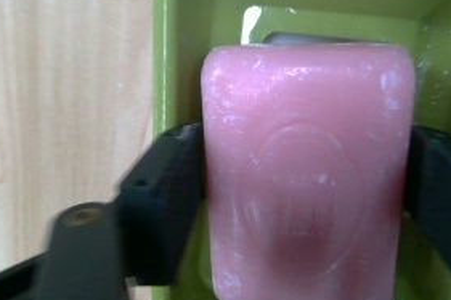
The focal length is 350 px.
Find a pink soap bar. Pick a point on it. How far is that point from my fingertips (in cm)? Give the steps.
Where the fingertips would meet: at (297, 150), depth ≈ 11.2 cm
Pink soap bar: at (307, 105), depth ≈ 7.4 cm
Ahead = object depth - fingertip depth = 7.4 - 11.2 = -3.8 cm
Right of the fingertips ≈ -0.1 cm
Down from the fingertips ≈ -1.0 cm
Straight-line distance = sqrt(ahead^2 + right^2 + down^2) = sqrt((-3.8)^2 + (-0.1)^2 + (-1.0)^2) = 3.9 cm
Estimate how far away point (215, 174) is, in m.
0.082
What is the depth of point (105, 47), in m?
0.127
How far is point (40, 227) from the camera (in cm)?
15.5
